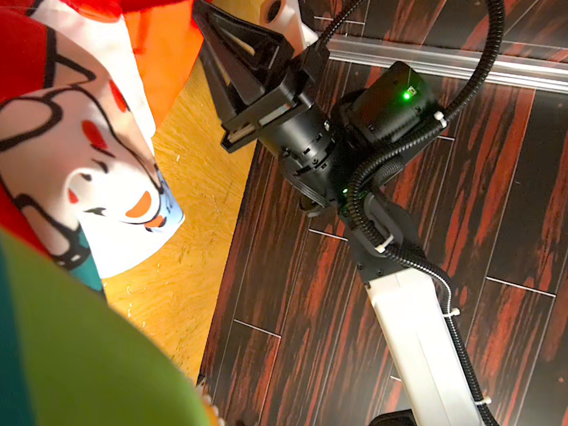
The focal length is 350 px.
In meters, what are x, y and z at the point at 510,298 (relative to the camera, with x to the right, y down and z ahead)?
(0.408, 0.153, 0.736)

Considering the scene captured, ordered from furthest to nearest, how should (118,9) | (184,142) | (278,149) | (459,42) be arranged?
(459,42)
(184,142)
(278,149)
(118,9)

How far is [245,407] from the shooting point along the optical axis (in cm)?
75.7

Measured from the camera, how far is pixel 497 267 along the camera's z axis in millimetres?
743

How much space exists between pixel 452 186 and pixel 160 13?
0.665 metres

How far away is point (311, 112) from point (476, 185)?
568mm

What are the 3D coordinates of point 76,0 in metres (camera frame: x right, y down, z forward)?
(-0.112, -0.107, 0.180)

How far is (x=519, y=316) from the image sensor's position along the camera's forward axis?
732 millimetres

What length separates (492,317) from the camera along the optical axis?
73.5 centimetres

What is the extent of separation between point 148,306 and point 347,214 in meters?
0.242

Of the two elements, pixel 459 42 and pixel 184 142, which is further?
pixel 459 42

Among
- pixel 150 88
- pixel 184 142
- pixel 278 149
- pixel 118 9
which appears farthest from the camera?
pixel 184 142

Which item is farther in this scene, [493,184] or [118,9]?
[493,184]

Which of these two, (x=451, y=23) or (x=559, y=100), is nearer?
(x=451, y=23)

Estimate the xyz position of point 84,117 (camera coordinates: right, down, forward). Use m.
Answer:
(-0.085, -0.038, 0.140)

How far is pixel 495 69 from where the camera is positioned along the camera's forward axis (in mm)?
756

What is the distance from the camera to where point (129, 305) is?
338 millimetres

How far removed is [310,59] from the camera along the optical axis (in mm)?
285

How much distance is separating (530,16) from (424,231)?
0.344 meters

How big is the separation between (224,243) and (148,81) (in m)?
0.458

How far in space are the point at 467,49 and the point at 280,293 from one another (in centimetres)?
55.7

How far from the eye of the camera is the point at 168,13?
9.62 inches

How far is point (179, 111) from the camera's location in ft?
1.205
